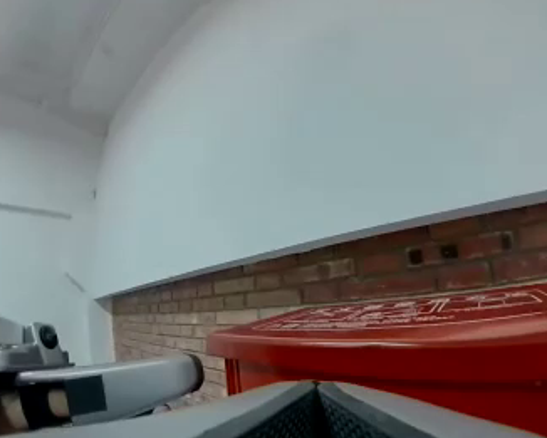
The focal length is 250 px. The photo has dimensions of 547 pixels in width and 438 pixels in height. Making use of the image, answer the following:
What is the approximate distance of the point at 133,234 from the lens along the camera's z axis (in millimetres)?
1306

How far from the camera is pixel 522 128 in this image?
29.7 centimetres

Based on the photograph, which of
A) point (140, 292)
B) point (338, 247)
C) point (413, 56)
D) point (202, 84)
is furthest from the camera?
point (140, 292)

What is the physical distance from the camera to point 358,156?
0.505m

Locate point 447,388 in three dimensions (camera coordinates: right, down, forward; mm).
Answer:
(95, 96, 103)

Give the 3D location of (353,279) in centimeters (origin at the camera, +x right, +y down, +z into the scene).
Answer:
(19.4, 14.9, 59.0)

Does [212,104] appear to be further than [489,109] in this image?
Yes

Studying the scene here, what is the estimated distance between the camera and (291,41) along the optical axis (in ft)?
2.403

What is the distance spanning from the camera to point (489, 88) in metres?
0.344

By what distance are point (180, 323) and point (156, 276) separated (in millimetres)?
247

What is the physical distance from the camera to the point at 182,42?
4.680ft

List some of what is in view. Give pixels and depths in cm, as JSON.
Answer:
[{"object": "box", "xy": [458, 343], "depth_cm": 10.9}]

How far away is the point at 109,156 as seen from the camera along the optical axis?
2001 mm

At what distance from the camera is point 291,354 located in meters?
0.182

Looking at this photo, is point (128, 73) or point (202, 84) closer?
point (202, 84)

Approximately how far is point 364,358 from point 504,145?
432 millimetres

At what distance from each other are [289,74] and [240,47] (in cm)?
38.1

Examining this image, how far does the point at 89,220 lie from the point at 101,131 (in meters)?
0.914
